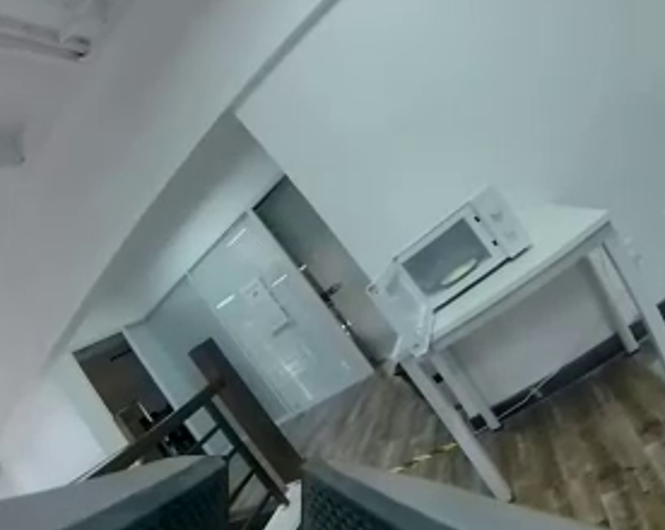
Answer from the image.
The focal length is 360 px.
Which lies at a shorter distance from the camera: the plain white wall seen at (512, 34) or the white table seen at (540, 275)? the white table
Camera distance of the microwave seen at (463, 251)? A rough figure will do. 1.4 m
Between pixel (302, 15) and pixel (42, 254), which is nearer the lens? pixel (302, 15)
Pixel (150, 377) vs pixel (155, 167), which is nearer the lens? pixel (155, 167)
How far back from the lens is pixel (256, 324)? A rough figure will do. 4.6 m
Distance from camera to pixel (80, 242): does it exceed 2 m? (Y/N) Y
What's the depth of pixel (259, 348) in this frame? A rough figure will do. 4.7 m
